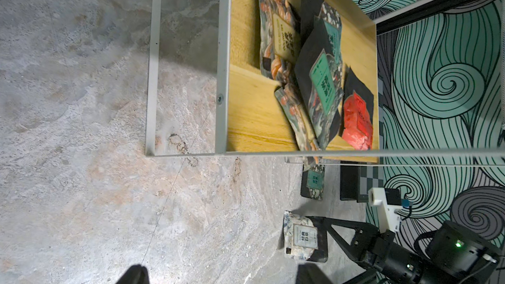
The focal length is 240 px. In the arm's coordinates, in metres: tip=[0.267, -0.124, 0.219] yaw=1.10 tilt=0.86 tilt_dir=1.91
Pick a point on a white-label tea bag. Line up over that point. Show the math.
White-label tea bag: pixel (303, 237)
Spot straight below the gripper: (103, 208)
Offset right in the image ≈ 0.353 m
Offset up in the image ≈ -0.083 m
Image right, in the arm's axes = (cos(yaw), sin(yaw)) = (cos(1.10), sin(1.10)) = (0.454, 0.891)
Image up, in the arm's axes = (-sin(yaw), cos(yaw)) = (-0.891, 0.454)
Move = offset right * image right + offset up * image up = 0.353 * (0.454, 0.891) + (-0.083) * (-0.891, 0.454) = (0.234, 0.277) m
New position = tip + move = (0.267, -0.124) + (0.234, 0.277) = (0.501, 0.153) m
Length of the move = sqrt(0.234^2 + 0.277^2) = 0.363 m
Lined up before moving (within 0.02 m)? 0.363 >= 0.02, so no
